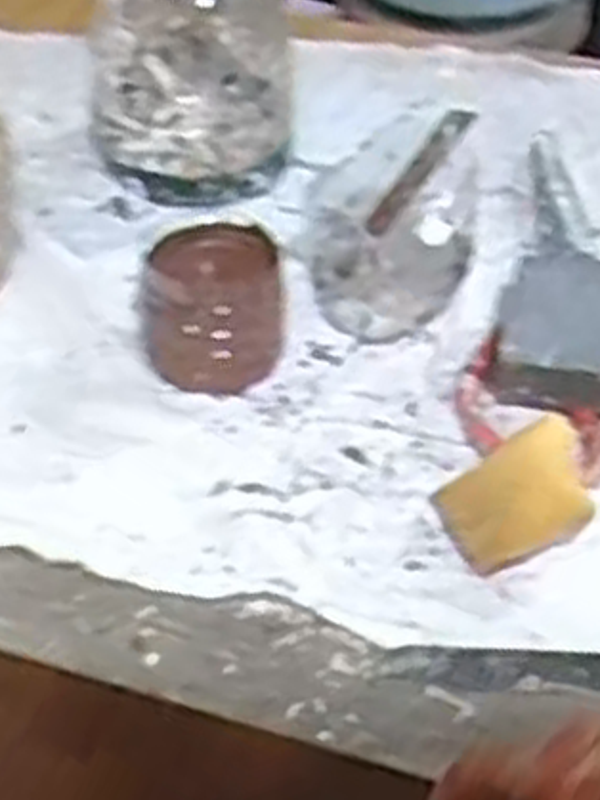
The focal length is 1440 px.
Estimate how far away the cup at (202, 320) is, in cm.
65.4
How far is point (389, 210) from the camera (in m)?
0.637
